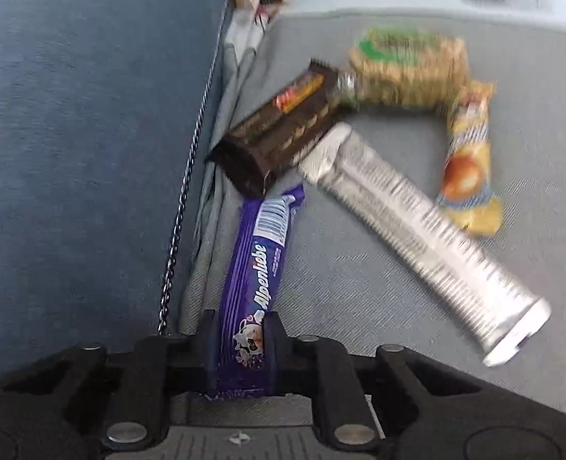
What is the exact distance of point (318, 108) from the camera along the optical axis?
0.24 m

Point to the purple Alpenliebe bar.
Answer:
(253, 274)

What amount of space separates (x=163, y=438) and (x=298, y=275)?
149mm

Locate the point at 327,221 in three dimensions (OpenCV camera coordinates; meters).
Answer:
(0.025, -0.005, 0.217)

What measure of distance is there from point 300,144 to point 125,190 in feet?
0.40

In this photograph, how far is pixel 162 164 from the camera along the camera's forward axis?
0.17 metres

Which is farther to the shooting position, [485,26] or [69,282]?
[485,26]

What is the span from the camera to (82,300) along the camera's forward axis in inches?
4.24

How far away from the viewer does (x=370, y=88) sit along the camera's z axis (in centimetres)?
22.3

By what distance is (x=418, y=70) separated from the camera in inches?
8.29

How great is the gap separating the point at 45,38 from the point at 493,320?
0.23 metres

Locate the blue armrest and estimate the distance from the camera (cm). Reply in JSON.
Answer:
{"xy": [45, 113], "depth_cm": 10.4}

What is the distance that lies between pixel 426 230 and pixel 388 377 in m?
0.12

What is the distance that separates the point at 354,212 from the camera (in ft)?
0.71

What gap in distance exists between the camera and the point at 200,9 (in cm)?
23.9

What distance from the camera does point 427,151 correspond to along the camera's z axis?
0.23 meters

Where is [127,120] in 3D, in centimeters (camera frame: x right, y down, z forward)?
(-6.2, -4.4, 14.3)

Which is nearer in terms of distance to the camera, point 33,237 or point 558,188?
point 33,237

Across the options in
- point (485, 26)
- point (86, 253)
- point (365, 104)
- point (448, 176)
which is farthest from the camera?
point (485, 26)
